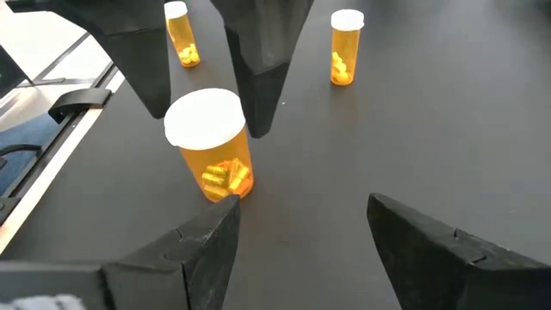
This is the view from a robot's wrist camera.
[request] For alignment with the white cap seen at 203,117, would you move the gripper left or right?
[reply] left
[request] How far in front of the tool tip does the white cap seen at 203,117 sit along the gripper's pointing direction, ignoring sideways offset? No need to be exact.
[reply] 0.06 metres
